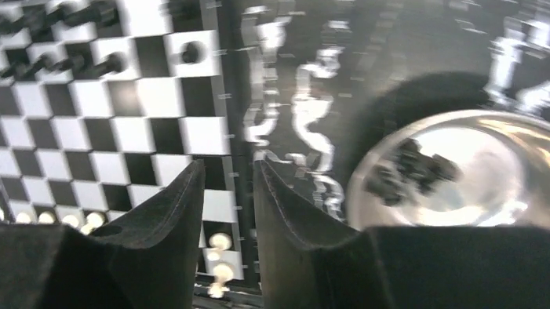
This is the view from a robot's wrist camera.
Input: Which way is the chessboard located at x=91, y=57 from the fingertips, left or right, and how far (mm)? Use a full sentence.
Output: The side-to-side move that centers the gripper on the chessboard is 109 millimetres to the left.
Input: Should the TCP slide left or right to align with the steel bowl located at x=502, y=147? Use a full sentence.
Output: Relative to my fingers, the steel bowl located at x=502, y=147 is on my right.
Input: Is the target, the black pawn located at x=191, y=56, left or right of where the fingers are? Use a full sentence.
Output: To center on the black pawn located at x=191, y=56, the arm must translate left.
